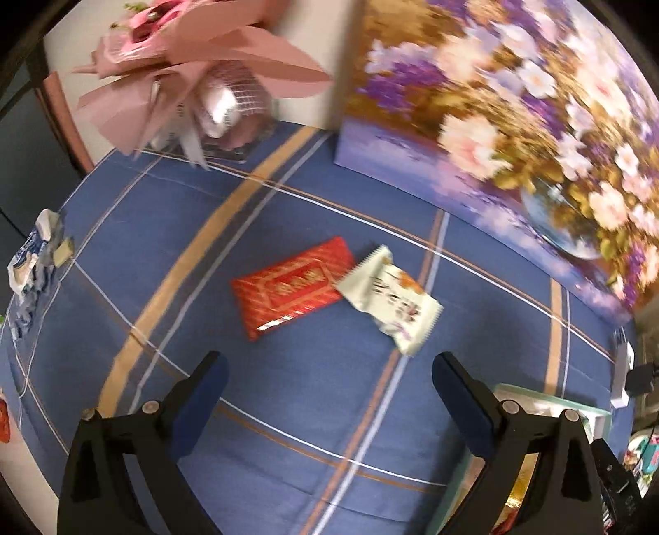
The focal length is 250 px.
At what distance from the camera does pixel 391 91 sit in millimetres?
207

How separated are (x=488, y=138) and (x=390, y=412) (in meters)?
0.287

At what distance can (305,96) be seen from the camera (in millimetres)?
168

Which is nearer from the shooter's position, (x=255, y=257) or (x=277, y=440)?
(x=277, y=440)

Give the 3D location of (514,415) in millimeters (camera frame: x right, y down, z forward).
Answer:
(61, 43, 57)

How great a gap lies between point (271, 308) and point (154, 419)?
15.4cm

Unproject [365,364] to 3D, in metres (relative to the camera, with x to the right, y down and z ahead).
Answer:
(0.031, 0.069, 0.204)

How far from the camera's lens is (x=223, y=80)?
163 mm

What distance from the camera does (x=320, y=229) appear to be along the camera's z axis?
26.1 cm

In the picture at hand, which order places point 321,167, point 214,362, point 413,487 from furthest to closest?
point 321,167 > point 413,487 > point 214,362

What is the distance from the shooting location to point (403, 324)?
7.94 inches

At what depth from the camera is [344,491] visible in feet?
0.504

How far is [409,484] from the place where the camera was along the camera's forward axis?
0.156 metres

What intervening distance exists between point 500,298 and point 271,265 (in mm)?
253

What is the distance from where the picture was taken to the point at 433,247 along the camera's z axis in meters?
0.261

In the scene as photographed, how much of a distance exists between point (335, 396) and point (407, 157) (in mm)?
263

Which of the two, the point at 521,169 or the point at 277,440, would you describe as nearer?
the point at 277,440

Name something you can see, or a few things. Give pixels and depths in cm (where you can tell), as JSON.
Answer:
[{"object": "pink bouquet", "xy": [193, 82]}, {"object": "white snack packet", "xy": [391, 299], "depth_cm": 21.0}, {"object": "red snack packet", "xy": [292, 287], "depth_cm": 21.9}]
